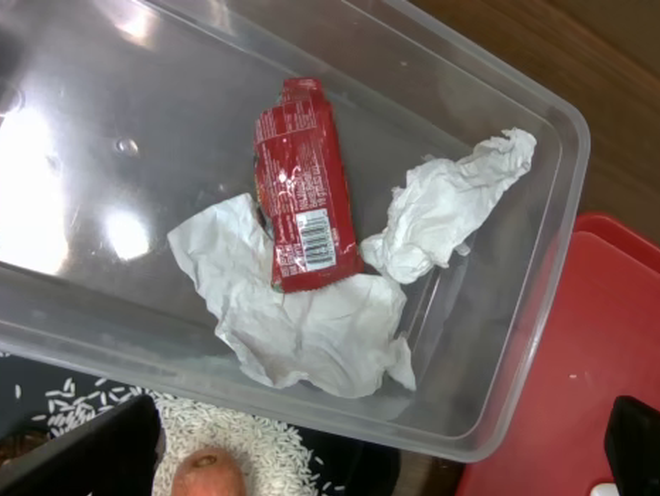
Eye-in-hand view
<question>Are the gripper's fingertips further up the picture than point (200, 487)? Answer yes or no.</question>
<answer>yes</answer>
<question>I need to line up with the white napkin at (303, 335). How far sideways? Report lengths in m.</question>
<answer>0.046 meters to the left</answer>
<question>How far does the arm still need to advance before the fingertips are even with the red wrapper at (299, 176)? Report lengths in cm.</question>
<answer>17.2 centimeters</answer>
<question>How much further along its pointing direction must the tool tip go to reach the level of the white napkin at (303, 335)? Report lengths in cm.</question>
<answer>14.1 centimeters</answer>
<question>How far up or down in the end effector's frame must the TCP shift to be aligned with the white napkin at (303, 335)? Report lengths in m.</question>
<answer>0.081 meters down</answer>
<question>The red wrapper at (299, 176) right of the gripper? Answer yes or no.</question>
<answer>no</answer>
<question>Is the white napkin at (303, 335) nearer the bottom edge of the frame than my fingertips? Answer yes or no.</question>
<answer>no</answer>
